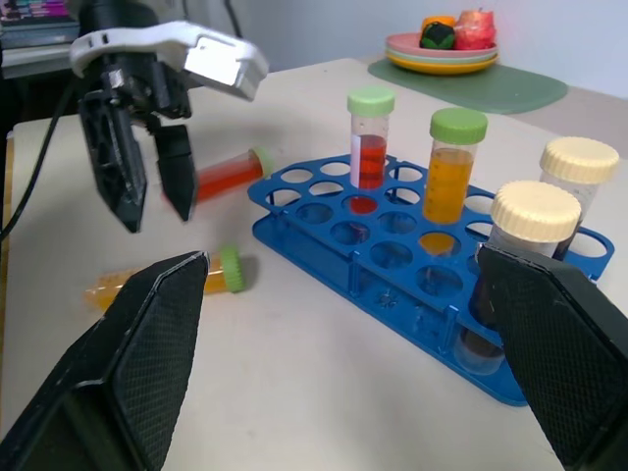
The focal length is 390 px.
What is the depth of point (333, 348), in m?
0.246
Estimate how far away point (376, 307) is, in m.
0.266
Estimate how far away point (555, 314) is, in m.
0.070
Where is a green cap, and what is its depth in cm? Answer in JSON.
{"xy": [461, 127], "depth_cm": 22.9}
